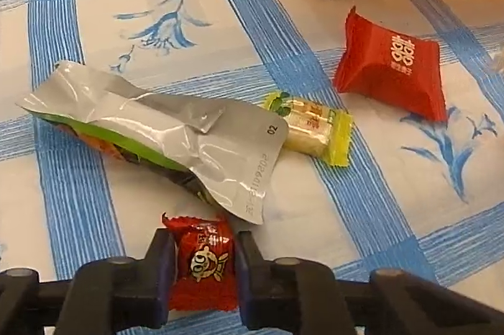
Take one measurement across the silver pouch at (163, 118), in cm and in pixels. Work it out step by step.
True span: about 10.6 cm
Edge pixels: (57, 66), (272, 173)
Apparent span = sqrt((272 - 57)^2 + (173 - 66)^2) = 240 px
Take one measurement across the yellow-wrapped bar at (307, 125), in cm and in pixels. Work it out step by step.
True span: about 2.5 cm
Edge pixels: (300, 153), (315, 101)
Apparent span = sqrt((315 - 300)^2 + (153 - 101)^2) = 54 px
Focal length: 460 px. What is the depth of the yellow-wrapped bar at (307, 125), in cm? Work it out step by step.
Depth = focal length * true span / apparent span = 460 * 2.5 / 54 = 21.3 cm
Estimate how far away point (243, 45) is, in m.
0.246
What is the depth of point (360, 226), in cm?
18.7
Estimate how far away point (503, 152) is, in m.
0.211
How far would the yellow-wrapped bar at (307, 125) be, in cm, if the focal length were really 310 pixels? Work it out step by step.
Depth = focal length * true span / apparent span = 310 * 2.5 / 54 = 14.4 cm
